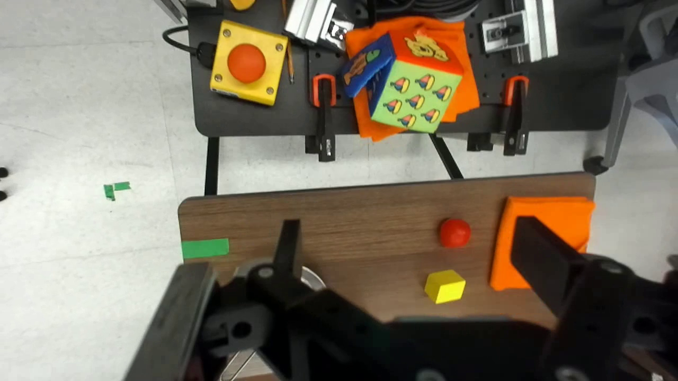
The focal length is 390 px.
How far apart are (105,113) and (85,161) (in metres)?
0.16

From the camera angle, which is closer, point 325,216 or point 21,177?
point 325,216

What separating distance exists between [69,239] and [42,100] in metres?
0.41

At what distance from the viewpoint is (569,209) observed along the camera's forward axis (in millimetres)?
617

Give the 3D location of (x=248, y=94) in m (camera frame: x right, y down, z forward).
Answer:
(-0.095, -0.100, 0.404)

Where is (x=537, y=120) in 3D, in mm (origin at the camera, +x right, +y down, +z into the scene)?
(242, -87, 476)

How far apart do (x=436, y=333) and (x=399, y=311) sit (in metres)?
0.55

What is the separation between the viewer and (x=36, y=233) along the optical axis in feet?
3.80

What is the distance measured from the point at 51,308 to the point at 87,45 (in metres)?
0.81

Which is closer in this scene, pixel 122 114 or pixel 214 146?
pixel 214 146

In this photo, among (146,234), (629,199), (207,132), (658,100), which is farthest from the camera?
(629,199)

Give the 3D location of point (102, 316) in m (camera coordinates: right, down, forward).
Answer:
(-0.765, 0.403, 1.254)

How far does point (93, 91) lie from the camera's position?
110.4cm

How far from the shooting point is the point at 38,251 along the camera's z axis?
1170mm

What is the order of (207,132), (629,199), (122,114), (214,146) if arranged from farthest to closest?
(629,199) → (122,114) → (214,146) → (207,132)

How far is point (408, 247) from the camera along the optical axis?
0.59m

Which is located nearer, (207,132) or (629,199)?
(207,132)

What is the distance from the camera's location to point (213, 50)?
0.41m

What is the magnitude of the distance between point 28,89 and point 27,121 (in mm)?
90

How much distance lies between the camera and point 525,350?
0.09 m

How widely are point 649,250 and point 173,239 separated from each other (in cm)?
183.6

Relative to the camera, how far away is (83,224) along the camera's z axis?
1181 millimetres

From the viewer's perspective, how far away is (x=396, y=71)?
0.34 meters
